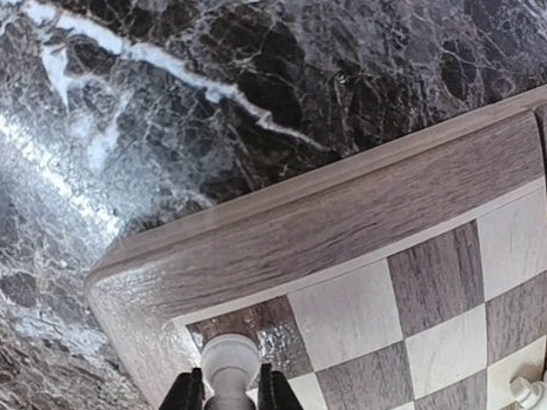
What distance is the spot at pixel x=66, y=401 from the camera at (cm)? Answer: 14.5 cm
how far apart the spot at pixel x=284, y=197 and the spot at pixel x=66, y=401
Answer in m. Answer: 0.132 m
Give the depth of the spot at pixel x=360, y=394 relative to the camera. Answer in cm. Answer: 12.4 cm
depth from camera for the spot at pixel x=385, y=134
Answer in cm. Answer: 12.5 cm
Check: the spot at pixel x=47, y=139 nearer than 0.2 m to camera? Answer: Yes
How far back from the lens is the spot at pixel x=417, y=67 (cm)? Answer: 11.9 cm
